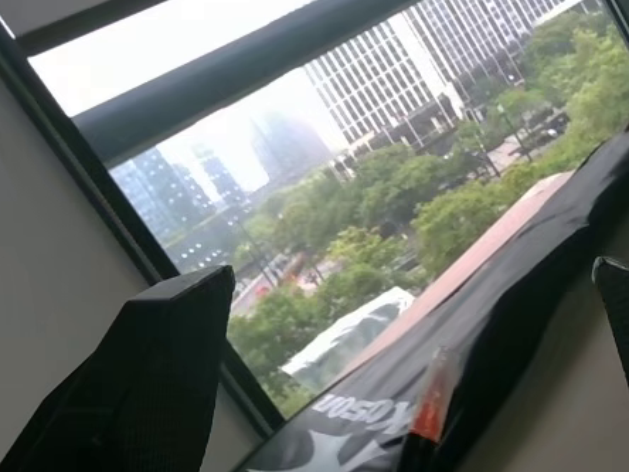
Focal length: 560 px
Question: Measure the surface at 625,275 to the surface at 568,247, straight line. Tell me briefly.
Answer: 35.0 centimeters or so.

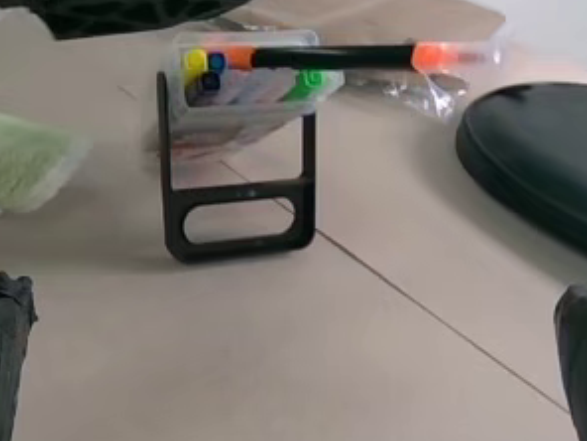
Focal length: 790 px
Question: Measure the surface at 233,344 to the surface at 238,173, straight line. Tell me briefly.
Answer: 13.2 centimeters or so.

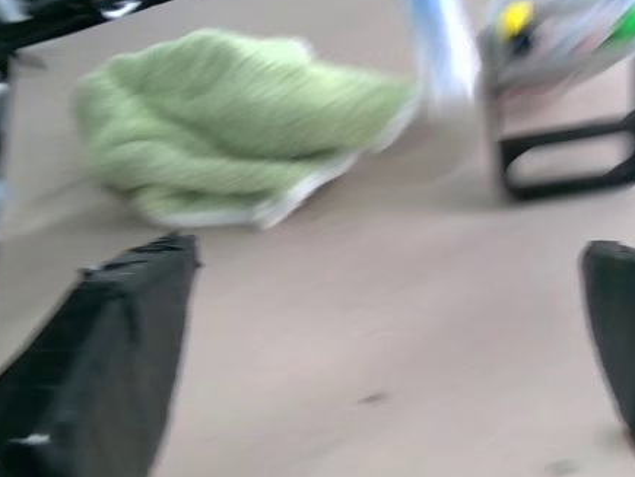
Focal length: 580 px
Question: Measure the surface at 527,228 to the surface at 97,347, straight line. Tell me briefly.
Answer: 25.1 centimeters or so.

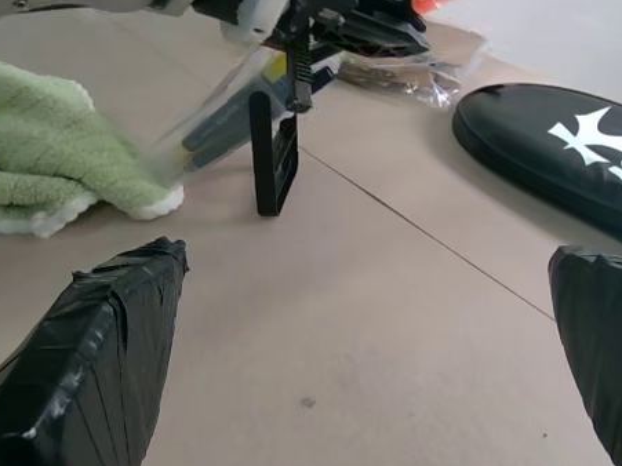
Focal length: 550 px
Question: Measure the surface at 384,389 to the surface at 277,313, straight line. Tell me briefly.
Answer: 6.7 centimeters or so.

